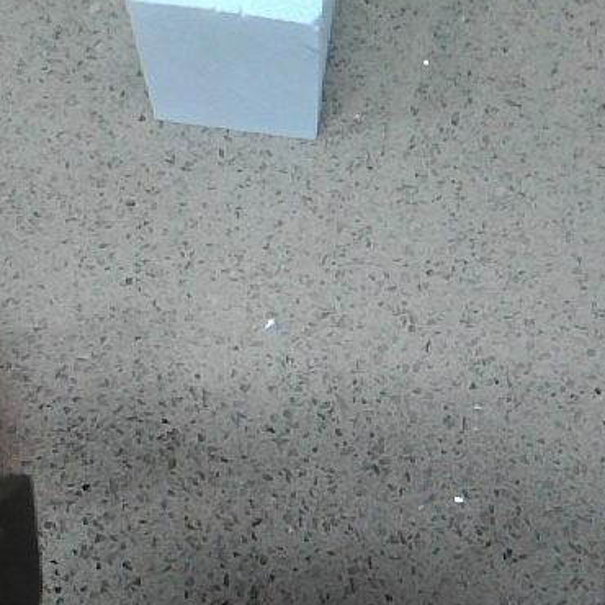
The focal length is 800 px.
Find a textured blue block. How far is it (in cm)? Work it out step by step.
Position in the image: (234, 54)
Endpoints: (141, 60), (324, 60)
Span in pixels = 324 - 141 = 183 px
Actual span ≈ 6.1 cm
Distance = focal length · actual span / span in pixels = 800 · 6.1 / 183 = 26.7 cm
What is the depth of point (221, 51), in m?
0.26
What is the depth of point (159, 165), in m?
0.29
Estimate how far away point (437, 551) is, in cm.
24.6
